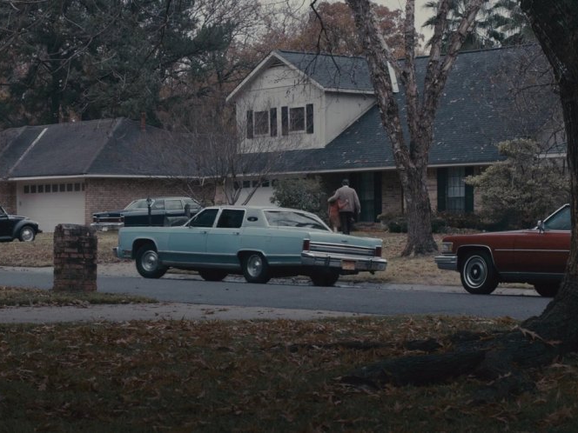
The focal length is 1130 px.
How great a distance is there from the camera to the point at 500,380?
808cm

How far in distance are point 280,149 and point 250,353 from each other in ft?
102

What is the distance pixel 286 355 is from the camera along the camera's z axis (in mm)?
10005

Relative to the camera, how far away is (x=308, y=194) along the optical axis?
40.0m

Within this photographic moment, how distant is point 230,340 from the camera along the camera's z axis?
36.9 feet

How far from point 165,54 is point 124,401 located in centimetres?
3959

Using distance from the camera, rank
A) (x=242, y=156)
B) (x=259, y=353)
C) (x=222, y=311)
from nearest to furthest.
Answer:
1. (x=259, y=353)
2. (x=222, y=311)
3. (x=242, y=156)

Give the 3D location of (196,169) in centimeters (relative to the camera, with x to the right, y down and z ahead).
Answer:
(-333, -167, 4051)

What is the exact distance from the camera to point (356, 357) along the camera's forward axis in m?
9.66

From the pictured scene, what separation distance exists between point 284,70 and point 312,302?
26.6 meters

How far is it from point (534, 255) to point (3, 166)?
39.1 meters

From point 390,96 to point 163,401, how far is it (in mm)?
19835

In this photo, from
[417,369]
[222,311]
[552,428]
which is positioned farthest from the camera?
[222,311]

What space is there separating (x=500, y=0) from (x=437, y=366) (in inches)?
2013

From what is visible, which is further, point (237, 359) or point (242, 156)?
point (242, 156)

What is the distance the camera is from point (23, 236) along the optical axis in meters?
42.3

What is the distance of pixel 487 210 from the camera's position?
36132mm

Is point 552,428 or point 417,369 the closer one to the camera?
point 552,428

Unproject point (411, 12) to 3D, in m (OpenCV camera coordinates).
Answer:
(2.87, -4.79, 26.62)

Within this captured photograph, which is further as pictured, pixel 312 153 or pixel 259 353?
pixel 312 153

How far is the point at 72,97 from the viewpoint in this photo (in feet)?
193

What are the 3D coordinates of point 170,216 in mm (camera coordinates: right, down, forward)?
(-4314, -16, 40943)

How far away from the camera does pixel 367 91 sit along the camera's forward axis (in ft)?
147
